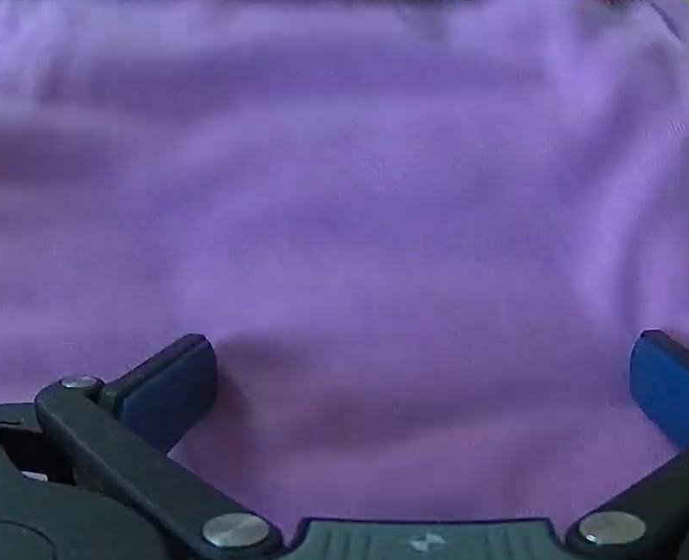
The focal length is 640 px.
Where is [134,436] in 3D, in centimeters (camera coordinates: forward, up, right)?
(8.1, -2.1, -2.8)

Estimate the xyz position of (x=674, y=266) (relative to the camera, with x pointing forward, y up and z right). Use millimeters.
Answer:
(156, 2, 89)

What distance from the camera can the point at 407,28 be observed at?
0.717ft

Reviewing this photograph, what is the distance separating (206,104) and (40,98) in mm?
71

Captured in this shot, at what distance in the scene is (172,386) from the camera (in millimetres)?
114

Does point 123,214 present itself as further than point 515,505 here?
Yes

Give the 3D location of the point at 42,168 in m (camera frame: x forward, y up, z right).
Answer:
(0.200, 0.034, -0.105)

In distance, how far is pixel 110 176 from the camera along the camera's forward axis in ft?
0.641

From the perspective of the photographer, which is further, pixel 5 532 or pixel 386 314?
pixel 386 314

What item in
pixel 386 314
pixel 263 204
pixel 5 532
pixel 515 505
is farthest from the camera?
pixel 263 204

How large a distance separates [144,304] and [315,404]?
55 mm

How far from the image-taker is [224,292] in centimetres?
16.6

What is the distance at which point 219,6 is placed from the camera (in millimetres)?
239

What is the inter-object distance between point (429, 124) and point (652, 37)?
104 mm

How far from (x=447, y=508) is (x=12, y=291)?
0.434ft

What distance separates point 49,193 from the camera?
193 millimetres

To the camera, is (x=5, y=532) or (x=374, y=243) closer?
(x=5, y=532)

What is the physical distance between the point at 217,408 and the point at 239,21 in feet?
0.500

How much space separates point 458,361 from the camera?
0.149 m

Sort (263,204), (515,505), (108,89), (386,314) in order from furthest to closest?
(108,89) > (263,204) > (386,314) > (515,505)

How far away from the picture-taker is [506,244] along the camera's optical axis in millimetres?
168

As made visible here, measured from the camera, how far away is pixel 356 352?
0.501 ft

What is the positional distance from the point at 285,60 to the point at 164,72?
4.5 cm
